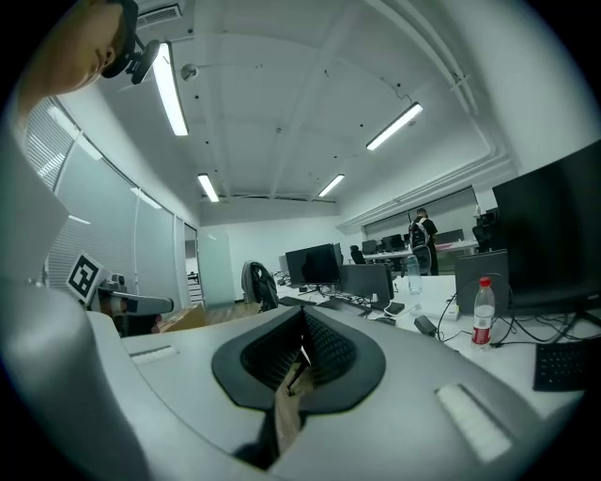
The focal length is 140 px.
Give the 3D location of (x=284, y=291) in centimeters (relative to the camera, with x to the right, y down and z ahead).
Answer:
(-21.5, 66.3, 164.5)

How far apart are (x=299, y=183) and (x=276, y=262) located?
105.13 inches

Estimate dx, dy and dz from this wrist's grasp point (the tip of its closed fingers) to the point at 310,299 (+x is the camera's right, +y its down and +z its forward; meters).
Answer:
(0.084, 0.496, 1.081)

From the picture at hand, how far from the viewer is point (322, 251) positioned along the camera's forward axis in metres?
1.240

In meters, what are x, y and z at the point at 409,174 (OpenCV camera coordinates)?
(2.564, -1.497, 2.695)

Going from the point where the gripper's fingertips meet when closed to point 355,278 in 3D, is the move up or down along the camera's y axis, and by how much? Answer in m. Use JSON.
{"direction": "down", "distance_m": 0.263}

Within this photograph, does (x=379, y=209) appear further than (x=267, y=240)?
No

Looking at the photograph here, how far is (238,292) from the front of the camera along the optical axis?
3.847 m

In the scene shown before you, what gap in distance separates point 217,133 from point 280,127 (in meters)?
1.215

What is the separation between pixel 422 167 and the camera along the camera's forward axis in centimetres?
237.5

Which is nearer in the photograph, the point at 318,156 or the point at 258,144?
the point at 258,144

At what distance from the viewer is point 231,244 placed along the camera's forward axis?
13.442 feet

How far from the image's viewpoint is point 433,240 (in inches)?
70.92

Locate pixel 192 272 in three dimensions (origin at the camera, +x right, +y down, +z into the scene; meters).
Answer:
(-2.968, 0.972, 3.232)

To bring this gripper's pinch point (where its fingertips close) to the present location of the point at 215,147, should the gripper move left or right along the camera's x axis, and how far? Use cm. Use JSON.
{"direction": "left", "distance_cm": 173.3}

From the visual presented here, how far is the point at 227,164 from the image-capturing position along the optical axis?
10.172 feet

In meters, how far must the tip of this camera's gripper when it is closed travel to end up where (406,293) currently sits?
1.060

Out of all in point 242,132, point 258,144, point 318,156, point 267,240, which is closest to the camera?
point 242,132

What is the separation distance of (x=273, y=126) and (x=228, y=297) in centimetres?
442.8

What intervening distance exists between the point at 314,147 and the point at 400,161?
2172 mm

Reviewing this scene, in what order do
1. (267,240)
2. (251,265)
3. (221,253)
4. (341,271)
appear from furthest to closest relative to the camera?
(267,240) → (221,253) → (341,271) → (251,265)

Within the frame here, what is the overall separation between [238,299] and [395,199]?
507.4 centimetres

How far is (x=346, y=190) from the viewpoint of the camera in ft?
16.520

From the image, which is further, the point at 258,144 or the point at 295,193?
the point at 295,193

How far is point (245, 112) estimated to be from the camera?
1.856 metres

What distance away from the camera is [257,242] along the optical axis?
4380mm

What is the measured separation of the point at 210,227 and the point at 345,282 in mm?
4353
